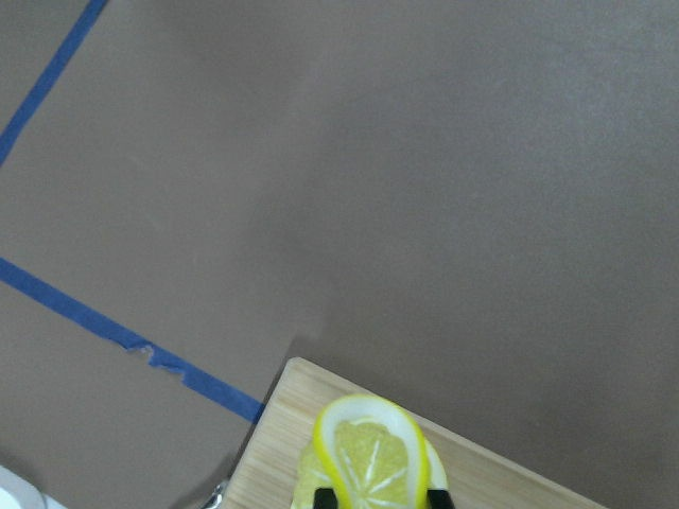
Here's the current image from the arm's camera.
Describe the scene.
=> A plain grey-brown surface fills most of the view, with strips of blue tape on the left. At the bottom is a light wooden board with a yellow citrus slice over it, next to the dark tips of a gripper. Part of a white object shows in the bottom left corner.
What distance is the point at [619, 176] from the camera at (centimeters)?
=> 25
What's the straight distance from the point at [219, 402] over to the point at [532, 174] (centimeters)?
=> 19
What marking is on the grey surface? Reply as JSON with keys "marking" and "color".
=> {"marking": "strips of tape", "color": "blue"}
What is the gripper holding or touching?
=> Apparently a yellow citrus slice
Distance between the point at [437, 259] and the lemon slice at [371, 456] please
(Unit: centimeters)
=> 11
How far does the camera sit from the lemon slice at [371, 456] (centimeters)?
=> 16
